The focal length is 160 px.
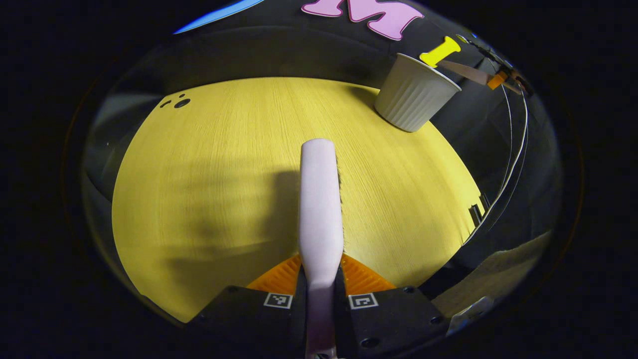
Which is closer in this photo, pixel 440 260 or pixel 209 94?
pixel 440 260

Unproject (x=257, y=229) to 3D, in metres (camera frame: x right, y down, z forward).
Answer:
(-0.077, 0.067, 0.183)

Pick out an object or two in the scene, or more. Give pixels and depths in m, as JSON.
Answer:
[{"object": "pale lilac plastic broom", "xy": [320, 200], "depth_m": 0.125}, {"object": "yellow wood-grain tabletop", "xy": [214, 164], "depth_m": 0.209}, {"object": "ribbed off-white round bin", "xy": [414, 94], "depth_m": 0.275}]

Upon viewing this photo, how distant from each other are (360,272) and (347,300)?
0.04m

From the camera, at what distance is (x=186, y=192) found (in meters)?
0.18

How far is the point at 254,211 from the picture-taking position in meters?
0.19

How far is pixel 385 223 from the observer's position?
0.23 m

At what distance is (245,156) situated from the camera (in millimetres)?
232

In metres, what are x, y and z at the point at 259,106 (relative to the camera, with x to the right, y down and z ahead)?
(-0.131, -0.192, 0.302)

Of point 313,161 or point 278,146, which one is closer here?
point 313,161

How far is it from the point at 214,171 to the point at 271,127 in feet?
0.46

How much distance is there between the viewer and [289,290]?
0.08 metres

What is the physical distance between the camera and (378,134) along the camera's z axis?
34.0 centimetres

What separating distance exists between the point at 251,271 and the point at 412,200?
0.30 m

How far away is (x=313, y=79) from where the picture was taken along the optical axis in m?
0.45

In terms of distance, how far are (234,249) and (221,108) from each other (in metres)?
0.33

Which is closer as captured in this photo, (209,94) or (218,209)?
(218,209)

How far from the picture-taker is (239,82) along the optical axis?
0.36 m
